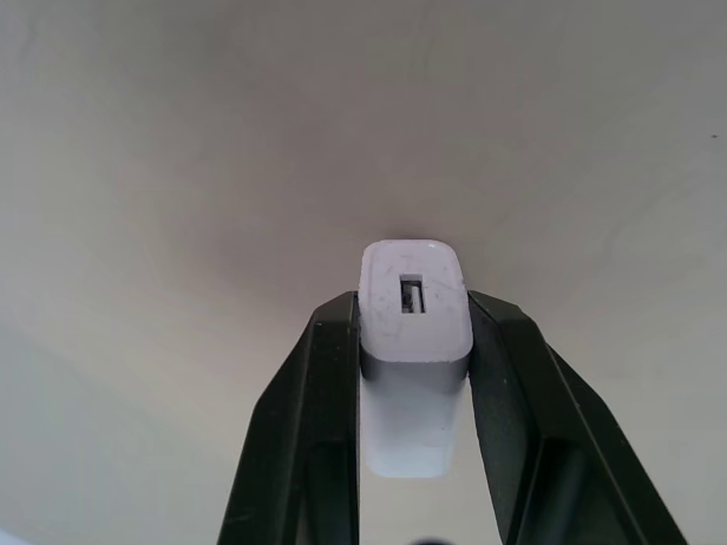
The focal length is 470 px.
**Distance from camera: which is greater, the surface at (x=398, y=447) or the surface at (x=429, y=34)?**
the surface at (x=398, y=447)

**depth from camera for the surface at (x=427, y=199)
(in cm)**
9.9 cm

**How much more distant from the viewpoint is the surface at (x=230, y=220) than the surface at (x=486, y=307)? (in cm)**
2.3 cm

